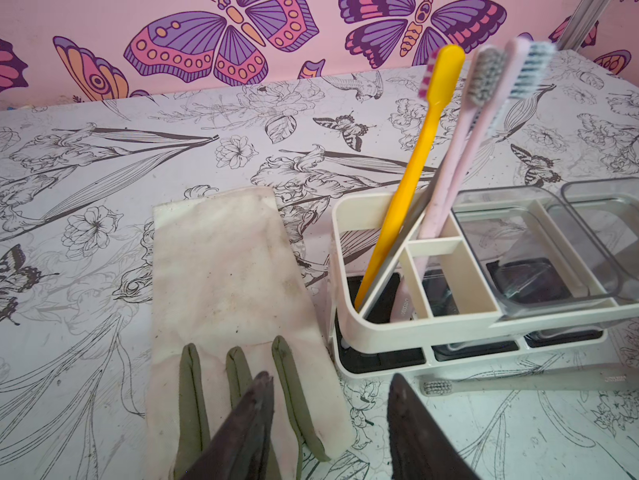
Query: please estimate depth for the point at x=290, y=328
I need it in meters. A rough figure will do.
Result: It's roughly 0.22 metres from the lens.
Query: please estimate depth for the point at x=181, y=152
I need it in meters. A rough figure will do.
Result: It's roughly 0.36 metres from the lens.
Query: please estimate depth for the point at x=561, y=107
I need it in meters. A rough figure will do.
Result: It's roughly 0.44 metres from the lens.
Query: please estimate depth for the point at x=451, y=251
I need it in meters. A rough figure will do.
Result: It's roughly 0.15 metres from the lens.
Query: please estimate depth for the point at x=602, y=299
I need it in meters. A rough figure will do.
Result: It's roughly 0.14 metres from the lens.
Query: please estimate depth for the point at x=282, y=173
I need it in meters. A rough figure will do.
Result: It's roughly 0.34 metres from the lens.
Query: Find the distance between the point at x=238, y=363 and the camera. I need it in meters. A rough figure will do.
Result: Approximately 0.21 metres.
